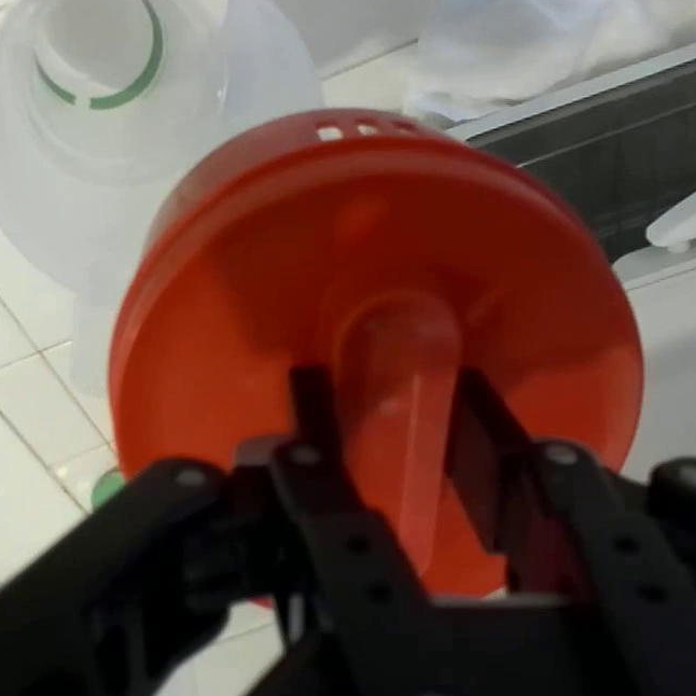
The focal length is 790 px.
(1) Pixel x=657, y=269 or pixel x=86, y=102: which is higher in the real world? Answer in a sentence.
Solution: The one that's higher is pixel x=657, y=269.
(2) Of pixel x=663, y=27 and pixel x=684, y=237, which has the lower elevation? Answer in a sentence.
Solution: The one that's lower is pixel x=663, y=27.
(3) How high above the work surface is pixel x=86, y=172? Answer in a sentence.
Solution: Measured up from the work surface, pixel x=86, y=172 is at 12.8 cm.
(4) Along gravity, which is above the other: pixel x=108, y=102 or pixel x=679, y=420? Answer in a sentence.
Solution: Of pixel x=108, y=102 and pixel x=679, y=420, pixel x=679, y=420 is higher.
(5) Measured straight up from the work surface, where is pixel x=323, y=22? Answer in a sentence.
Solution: Relative to the work surface, the height of pixel x=323, y=22 is 0.0 cm.
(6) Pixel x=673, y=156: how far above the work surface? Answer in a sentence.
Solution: Pixel x=673, y=156 is 6.5 cm above the work surface.
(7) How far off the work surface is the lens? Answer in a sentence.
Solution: The lens's height over the work surface is 46.7 cm.
